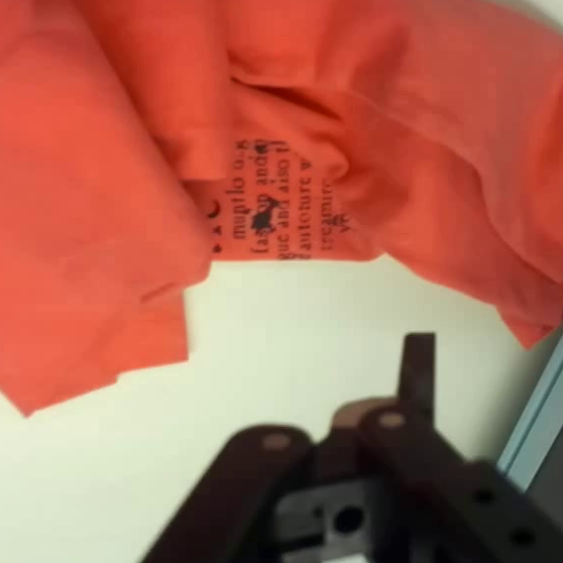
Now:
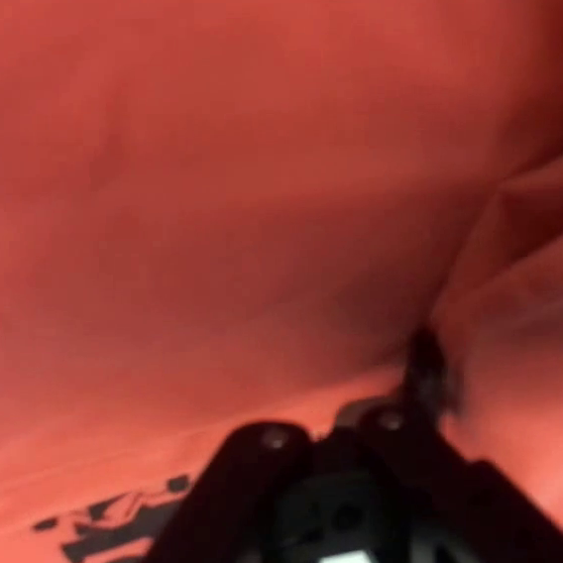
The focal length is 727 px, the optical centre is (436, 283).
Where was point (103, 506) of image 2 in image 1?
out of view
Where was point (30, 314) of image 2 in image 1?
out of view
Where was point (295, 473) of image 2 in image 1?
on the gripper
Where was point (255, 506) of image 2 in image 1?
on the gripper
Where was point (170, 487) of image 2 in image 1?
out of view
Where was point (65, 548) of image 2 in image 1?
out of view
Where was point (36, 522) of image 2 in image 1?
out of view
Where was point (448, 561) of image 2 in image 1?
on the gripper
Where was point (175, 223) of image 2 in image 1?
out of view
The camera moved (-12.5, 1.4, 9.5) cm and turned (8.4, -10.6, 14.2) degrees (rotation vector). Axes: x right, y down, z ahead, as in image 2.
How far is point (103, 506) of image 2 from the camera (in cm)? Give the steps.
Same point in image 1: out of view, so can't triangulate
Depth by eye ≈ 15.9 cm
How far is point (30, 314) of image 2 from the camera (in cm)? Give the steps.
Same point in image 1: out of view, so can't triangulate
Depth by eye ≈ 12.7 cm
